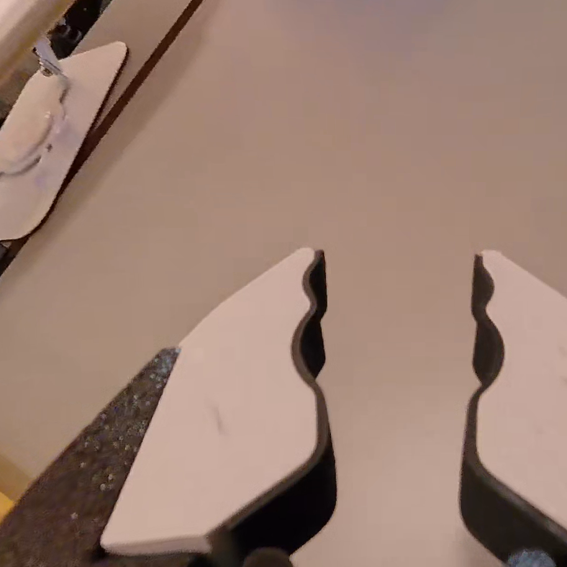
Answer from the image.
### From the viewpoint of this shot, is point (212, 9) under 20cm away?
no

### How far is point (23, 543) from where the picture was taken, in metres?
0.070m

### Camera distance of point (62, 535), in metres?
0.070m

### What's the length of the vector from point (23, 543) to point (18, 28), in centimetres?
42.9cm

